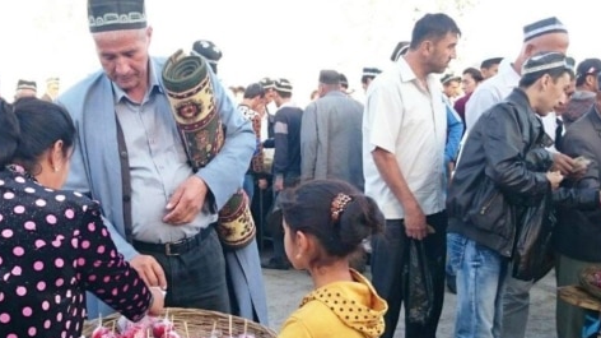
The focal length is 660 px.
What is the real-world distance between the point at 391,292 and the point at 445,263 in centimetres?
40

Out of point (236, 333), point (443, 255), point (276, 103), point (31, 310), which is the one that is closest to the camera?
point (31, 310)

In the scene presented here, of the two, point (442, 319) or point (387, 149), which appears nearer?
point (387, 149)

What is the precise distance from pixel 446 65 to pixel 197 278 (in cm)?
211

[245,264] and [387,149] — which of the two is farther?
[387,149]

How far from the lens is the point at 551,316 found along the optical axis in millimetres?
5633

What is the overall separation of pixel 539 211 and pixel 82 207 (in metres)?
2.52

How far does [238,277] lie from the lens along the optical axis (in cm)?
279

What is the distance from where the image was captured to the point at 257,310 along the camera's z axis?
2.82 m

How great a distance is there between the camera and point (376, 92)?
3.93 meters

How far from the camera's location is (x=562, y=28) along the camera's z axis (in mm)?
4255

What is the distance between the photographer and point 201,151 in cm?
259

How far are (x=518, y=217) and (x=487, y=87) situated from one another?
1.09 metres

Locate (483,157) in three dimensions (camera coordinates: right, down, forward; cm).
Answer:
(93, -6, 338)

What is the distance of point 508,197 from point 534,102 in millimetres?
525

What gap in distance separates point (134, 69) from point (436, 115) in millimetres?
2078

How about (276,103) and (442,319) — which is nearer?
(442,319)

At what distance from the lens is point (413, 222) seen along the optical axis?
3813 mm

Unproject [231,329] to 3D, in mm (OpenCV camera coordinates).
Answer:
(-258, 595, 2411)

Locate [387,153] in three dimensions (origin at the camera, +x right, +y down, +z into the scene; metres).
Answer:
(0.50, -0.09, 3.82)

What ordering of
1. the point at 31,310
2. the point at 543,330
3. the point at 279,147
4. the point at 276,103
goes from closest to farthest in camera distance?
the point at 31,310
the point at 543,330
the point at 279,147
the point at 276,103

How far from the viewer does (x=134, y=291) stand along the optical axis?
1.91 m

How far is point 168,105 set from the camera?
2614 millimetres
